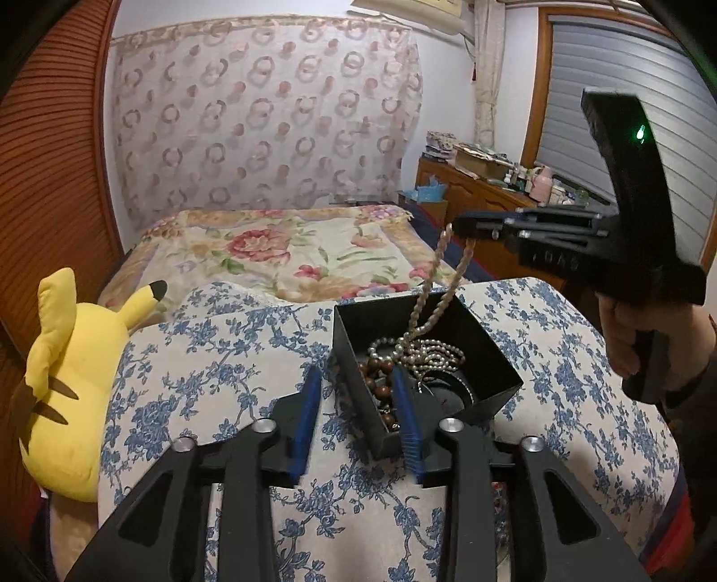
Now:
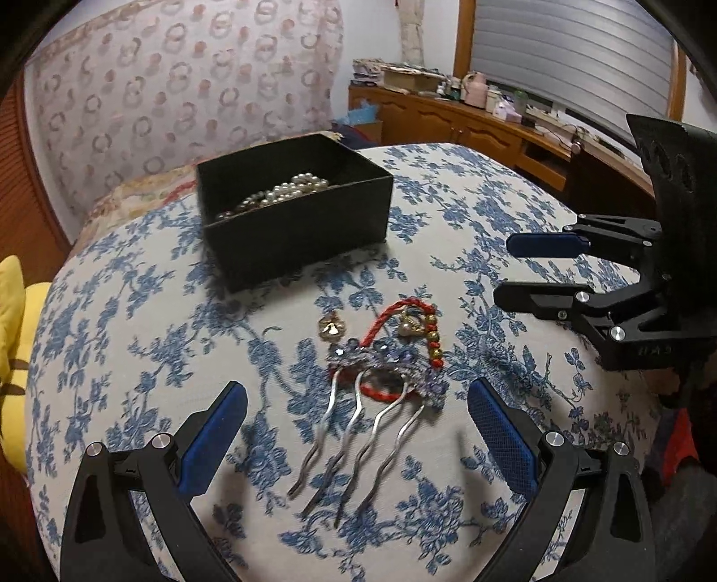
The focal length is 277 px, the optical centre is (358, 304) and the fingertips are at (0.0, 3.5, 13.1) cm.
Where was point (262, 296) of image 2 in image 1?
[402, 467]
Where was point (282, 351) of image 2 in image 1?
[420, 516]
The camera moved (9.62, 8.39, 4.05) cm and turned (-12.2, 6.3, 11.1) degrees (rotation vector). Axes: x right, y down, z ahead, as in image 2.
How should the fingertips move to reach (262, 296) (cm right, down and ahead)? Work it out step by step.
In image 1: (402, 467)
Lens distortion: too large to triangulate
Depth by eye ~ 17.5 cm
Right of the camera ~ -6.3 cm
Down from the camera ~ -0.5 cm
Offset = (right, down, depth) - fingertips = (-6.3, -0.5, 17.5) - (0.0, 3.5, 13.1) = (-6.3, -4.0, 4.4) cm
Would the fingertips close on that exact spot? no
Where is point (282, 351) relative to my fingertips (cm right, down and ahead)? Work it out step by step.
In image 1: (420, 516)
Lens distortion: too large to triangulate
Depth by eye ~ 15.0 cm
Right of the camera ~ -4.2 cm
Down from the camera ~ 2.7 cm
Offset = (right, down, depth) - fingertips = (-4.2, 2.7, 15.0) - (0.0, 3.5, 13.1) = (-4.2, -0.8, 1.9) cm
Would the fingertips close on that exact spot? no
